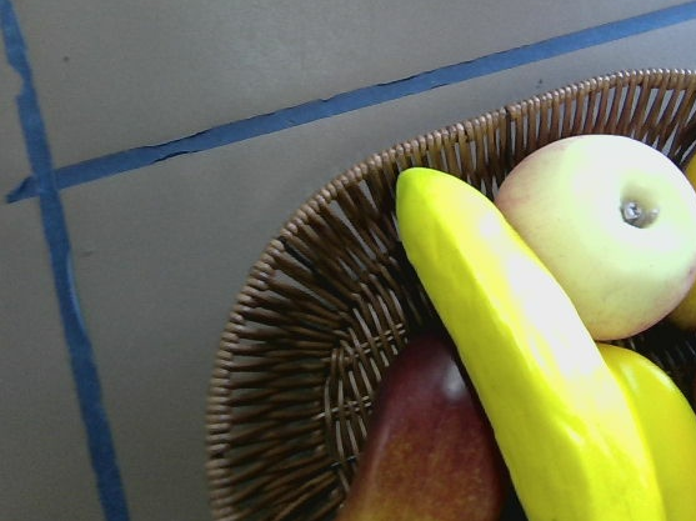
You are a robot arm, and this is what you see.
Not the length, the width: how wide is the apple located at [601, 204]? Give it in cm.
approximately 6.3 centimetres

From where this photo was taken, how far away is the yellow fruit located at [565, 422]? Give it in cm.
approximately 16.5 centimetres

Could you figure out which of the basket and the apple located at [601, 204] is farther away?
the basket

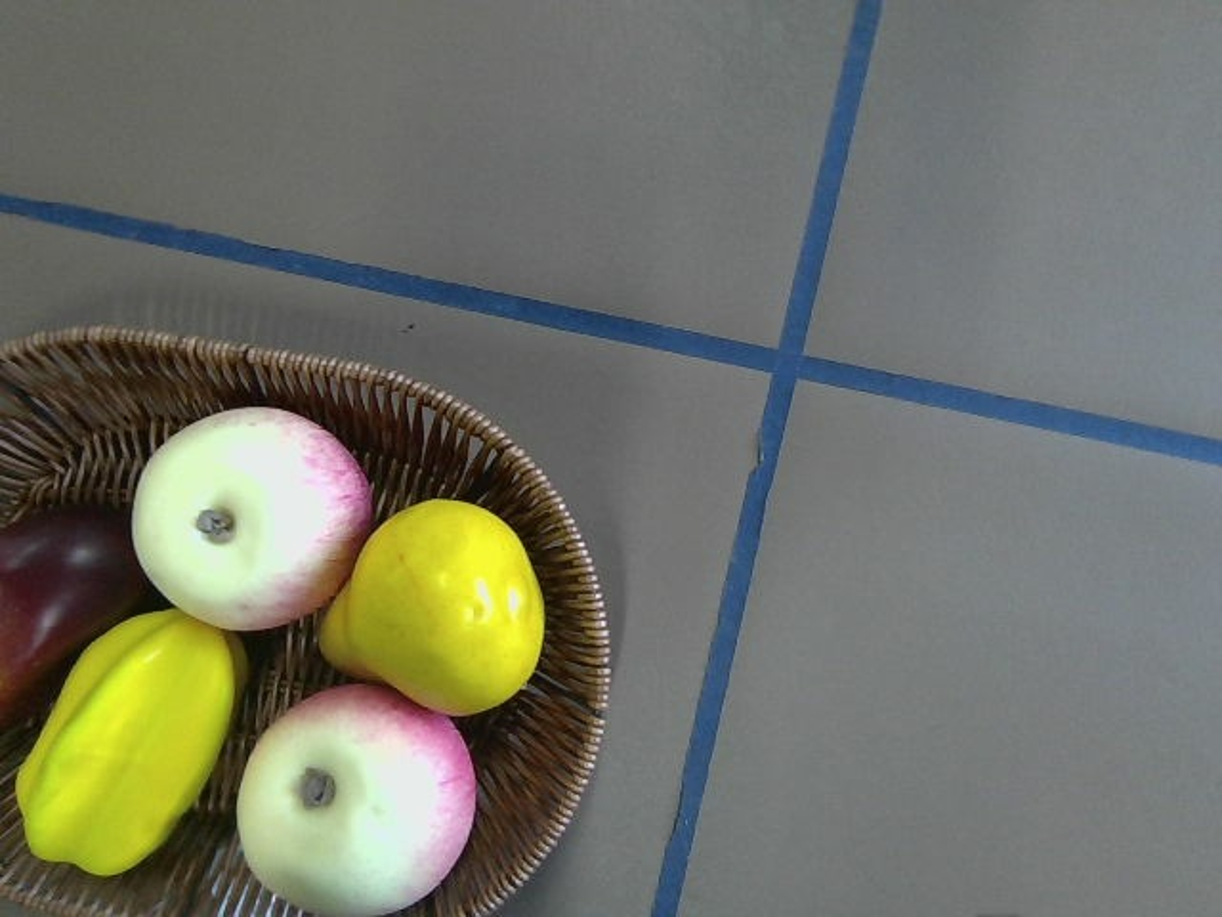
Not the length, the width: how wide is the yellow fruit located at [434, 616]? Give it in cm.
approximately 7.1 centimetres

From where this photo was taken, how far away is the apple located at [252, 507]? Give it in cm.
approximately 29.9 centimetres

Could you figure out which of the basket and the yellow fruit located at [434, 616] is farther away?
the basket

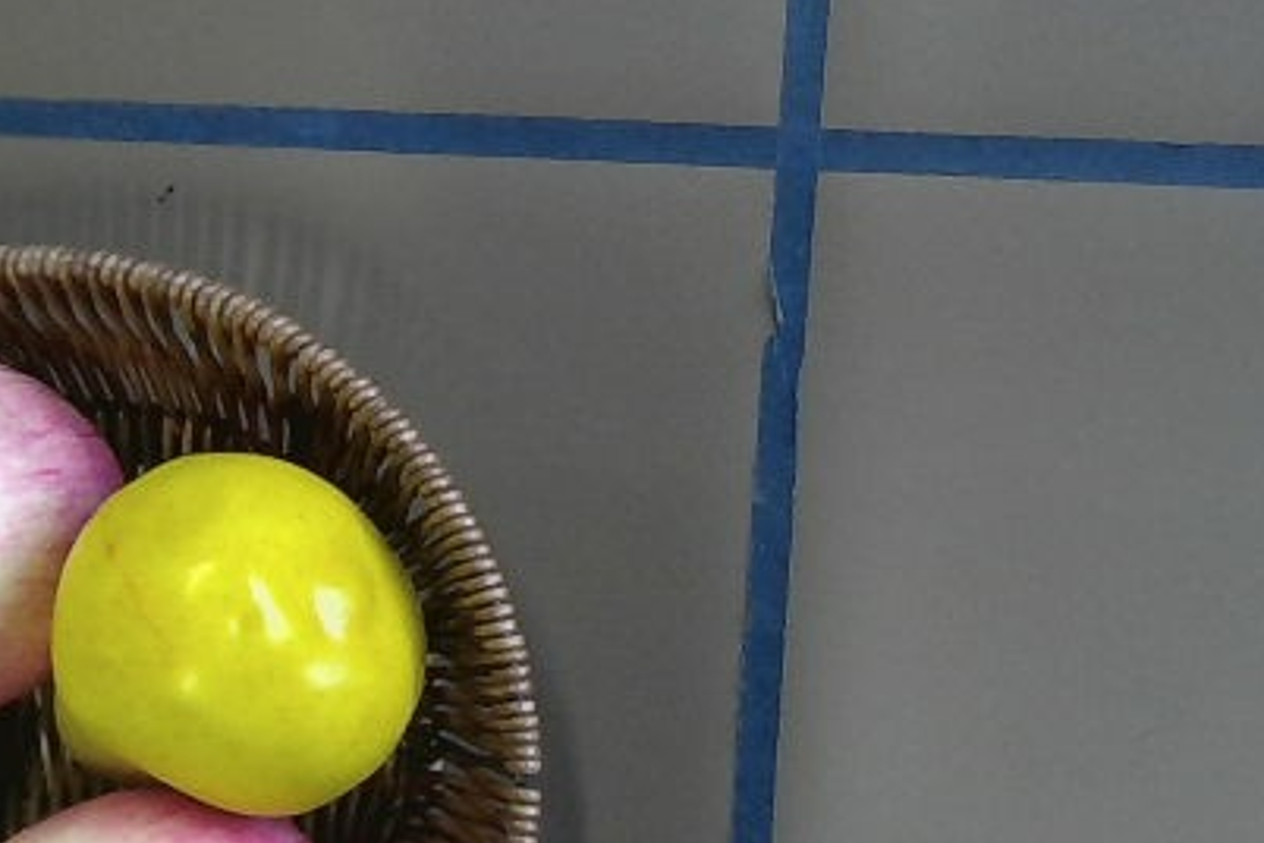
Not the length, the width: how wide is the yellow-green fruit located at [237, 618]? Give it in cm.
approximately 7.3 centimetres

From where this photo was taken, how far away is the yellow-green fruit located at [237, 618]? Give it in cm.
approximately 28.1 centimetres

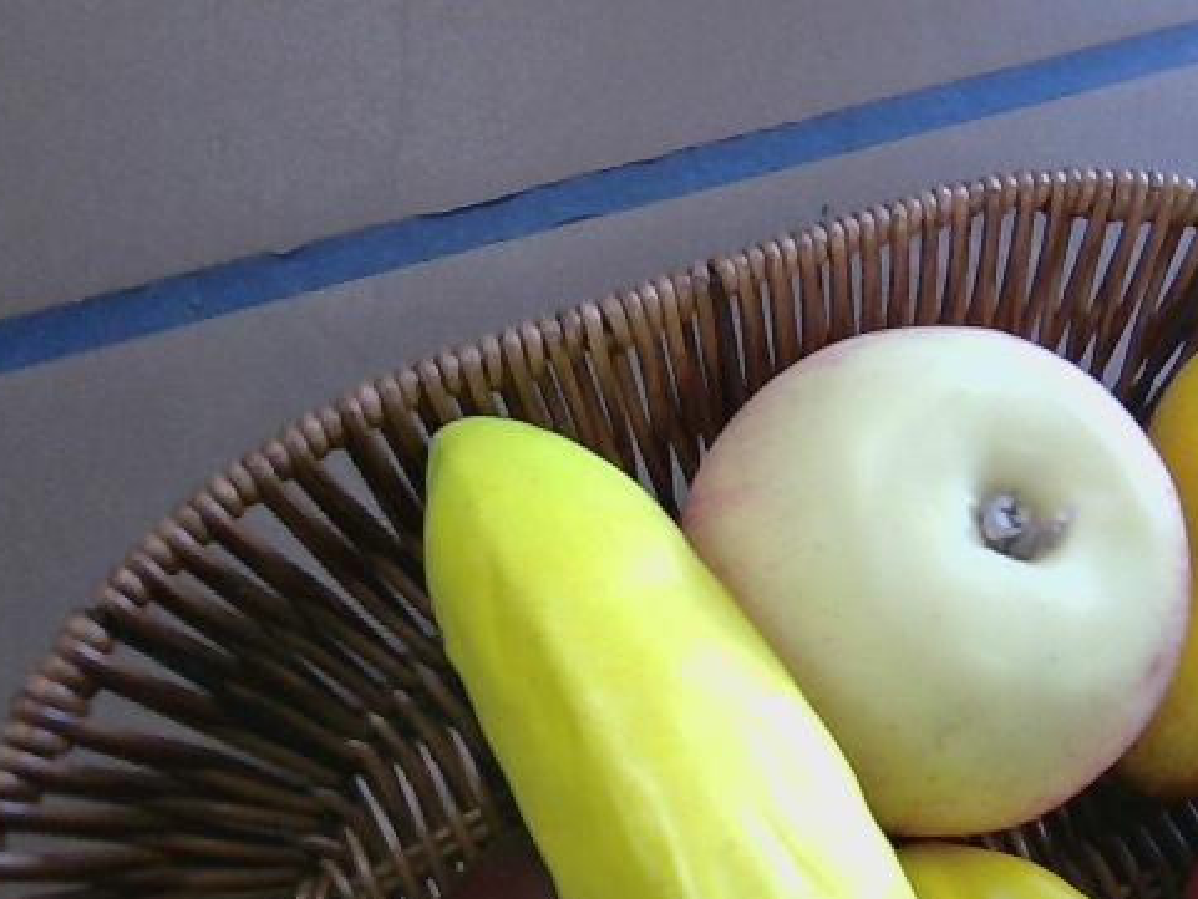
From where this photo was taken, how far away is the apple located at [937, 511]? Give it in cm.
approximately 15.9 centimetres

